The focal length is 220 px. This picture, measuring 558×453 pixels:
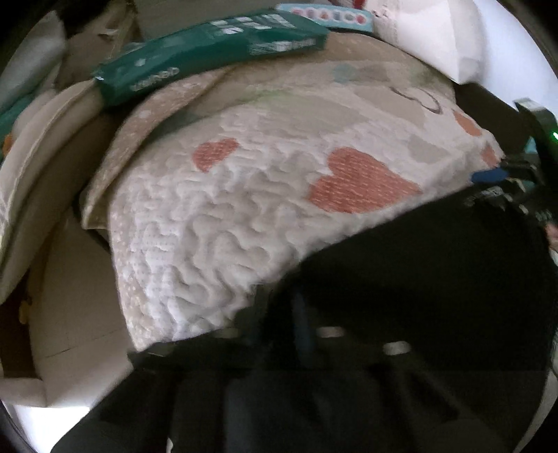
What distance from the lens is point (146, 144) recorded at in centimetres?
19.6

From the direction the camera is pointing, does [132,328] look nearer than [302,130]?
Yes

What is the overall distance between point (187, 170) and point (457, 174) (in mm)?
280

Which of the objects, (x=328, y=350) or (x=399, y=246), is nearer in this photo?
(x=328, y=350)

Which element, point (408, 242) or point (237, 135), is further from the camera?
point (237, 135)

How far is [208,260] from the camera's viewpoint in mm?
133

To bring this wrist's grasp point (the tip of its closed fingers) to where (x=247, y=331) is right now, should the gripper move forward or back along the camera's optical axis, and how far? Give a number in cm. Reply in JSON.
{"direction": "back", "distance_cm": 5.0}

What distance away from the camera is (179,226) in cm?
14.5

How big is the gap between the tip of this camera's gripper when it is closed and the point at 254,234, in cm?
3.9

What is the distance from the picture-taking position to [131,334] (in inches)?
5.31

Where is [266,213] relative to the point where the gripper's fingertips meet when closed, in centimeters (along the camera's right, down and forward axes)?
(-0.8, -4.9, 1.5)

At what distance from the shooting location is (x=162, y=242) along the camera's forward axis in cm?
14.1

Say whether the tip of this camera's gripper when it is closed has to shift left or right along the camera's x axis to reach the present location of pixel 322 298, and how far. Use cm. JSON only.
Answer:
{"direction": "right", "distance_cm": 2.7}

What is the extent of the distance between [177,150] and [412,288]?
0.773 feet

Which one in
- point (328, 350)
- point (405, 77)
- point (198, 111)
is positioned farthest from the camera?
point (405, 77)

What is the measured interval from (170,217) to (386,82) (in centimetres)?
43.0

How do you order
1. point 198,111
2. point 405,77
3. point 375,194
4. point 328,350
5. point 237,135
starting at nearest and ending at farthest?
point 328,350 < point 375,194 < point 237,135 < point 198,111 < point 405,77

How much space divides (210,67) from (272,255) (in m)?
0.248

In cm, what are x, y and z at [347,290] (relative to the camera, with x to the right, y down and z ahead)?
(4.3, 3.5, 12.6)

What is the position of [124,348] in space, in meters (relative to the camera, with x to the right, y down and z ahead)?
(-0.390, 0.291, 0.382)

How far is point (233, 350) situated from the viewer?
2.72 inches

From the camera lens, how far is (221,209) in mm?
148

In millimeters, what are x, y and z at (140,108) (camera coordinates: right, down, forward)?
(-162, -148, 180)

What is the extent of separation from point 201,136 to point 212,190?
3.20 inches

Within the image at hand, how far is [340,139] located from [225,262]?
15.8cm

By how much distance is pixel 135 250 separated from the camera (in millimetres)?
144

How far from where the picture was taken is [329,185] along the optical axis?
0.523 ft
